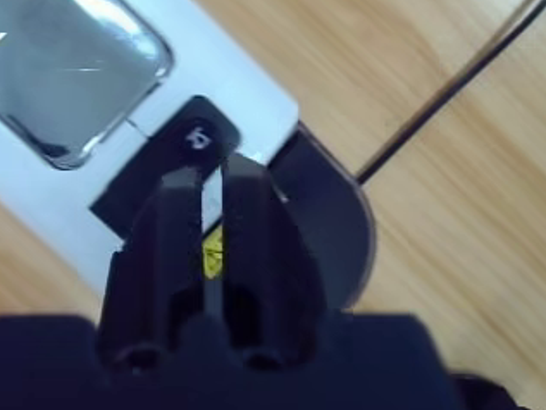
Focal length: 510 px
Which is further into the scene, the point at (450, 173) or the point at (143, 145)? the point at (450, 173)
What's the depth of the point at (43, 112) in this frame (m)? 0.139 m
Which one is closer up, the point at (104, 100) or the point at (314, 21)? the point at (104, 100)
how far is the point at (510, 76) from the point at (104, 100) in real life
[m] 0.364 m
How far does the point at (510, 76) lie from the point of view of this shot (m)? 0.417 m
Estimate, in the real 3D scene, the distance from the point at (43, 112) to the point at (314, 21). [m] 0.283 m
does the point at (493, 274) sit further than 1 m away from the lens
Write 1 for yes and 0 for no. 0
